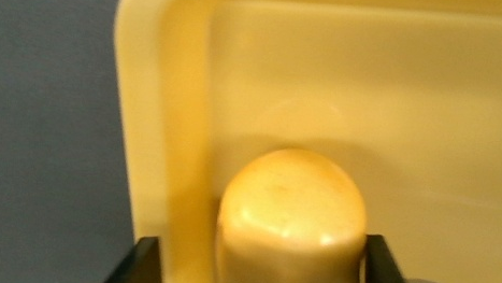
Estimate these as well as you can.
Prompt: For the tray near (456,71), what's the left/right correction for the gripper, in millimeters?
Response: right 74 mm

